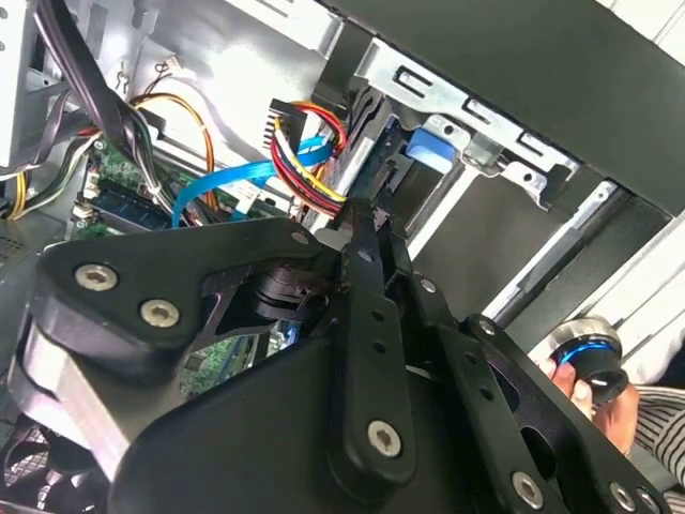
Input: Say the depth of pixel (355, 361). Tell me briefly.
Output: Its depth is about 74 mm.
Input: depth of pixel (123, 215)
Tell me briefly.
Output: I'd say 301 mm.
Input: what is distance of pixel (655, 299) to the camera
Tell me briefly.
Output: Its depth is about 386 mm.
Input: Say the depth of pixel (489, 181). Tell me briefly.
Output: The camera is 269 mm from pixel (489, 181).
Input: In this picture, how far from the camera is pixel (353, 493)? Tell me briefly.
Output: Its depth is about 59 mm.
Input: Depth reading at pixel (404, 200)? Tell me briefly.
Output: 170 mm or so.
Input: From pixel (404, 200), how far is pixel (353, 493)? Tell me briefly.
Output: Just about 126 mm.
